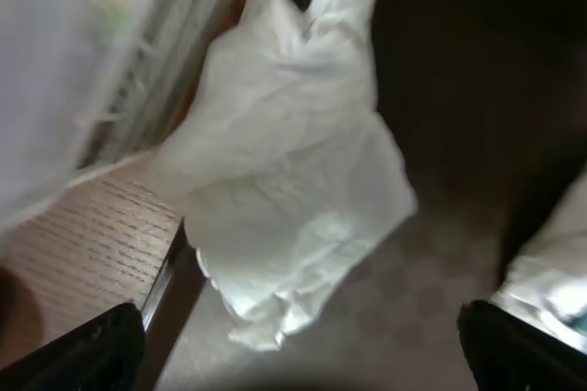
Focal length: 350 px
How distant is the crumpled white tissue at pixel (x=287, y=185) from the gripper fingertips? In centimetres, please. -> 3.7 centimetres
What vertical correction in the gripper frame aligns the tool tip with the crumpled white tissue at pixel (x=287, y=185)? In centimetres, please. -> up: 3.2 centimetres
